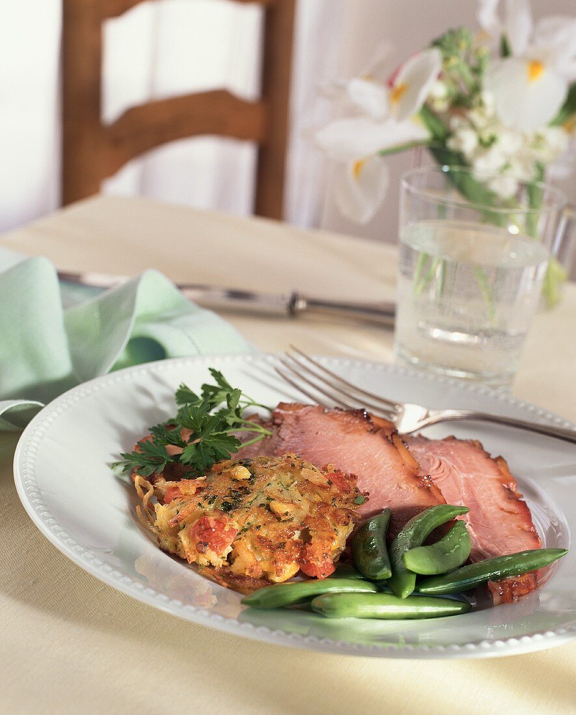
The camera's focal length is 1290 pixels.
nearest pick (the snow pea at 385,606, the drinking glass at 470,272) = snow pea
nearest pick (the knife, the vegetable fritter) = vegetable fritter
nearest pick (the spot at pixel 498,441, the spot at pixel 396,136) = spot at pixel 498,441
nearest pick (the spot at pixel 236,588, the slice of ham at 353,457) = spot at pixel 236,588
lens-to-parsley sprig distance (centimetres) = 55.0
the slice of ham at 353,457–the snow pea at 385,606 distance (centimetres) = 10.4
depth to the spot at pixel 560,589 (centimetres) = 49.8
